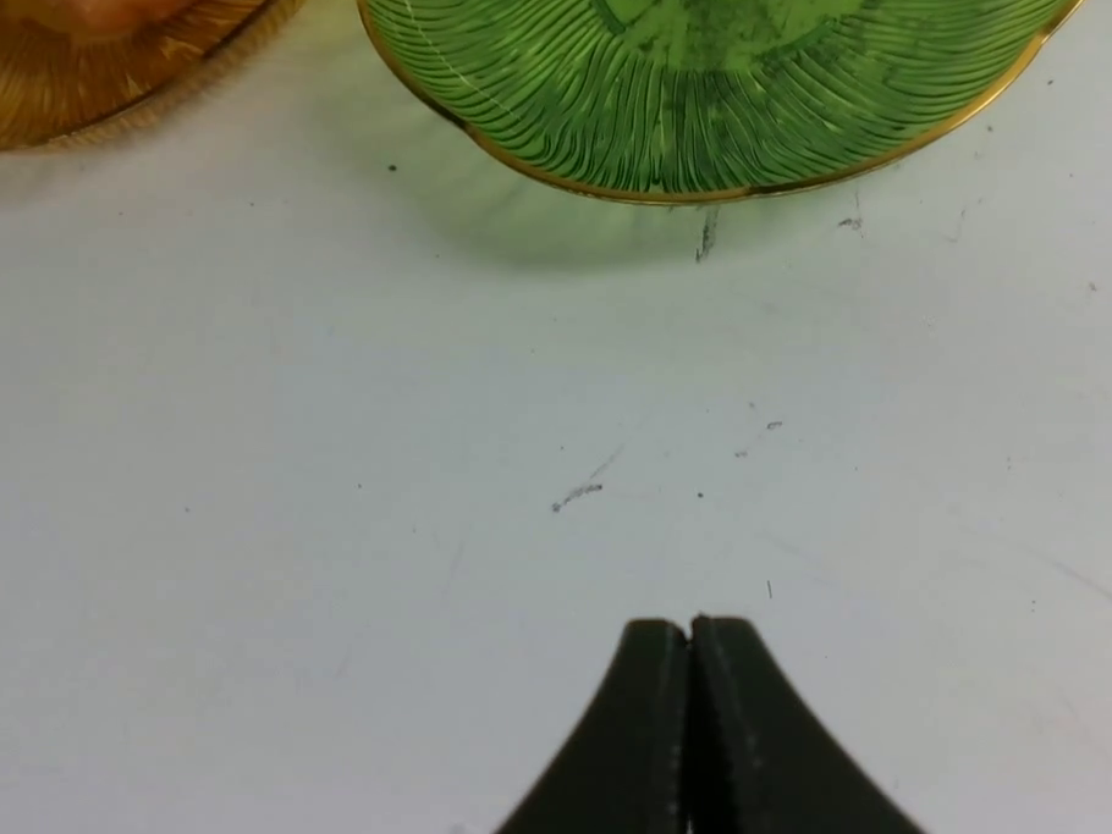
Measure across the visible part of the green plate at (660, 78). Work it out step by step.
Actual span ≈ 18.6 cm
Edge pixels: (402, 79), (1012, 79)
Span in the image = 1012 - 402 = 610 px
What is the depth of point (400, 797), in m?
0.32
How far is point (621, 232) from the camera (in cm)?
36.6
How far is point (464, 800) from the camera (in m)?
0.32
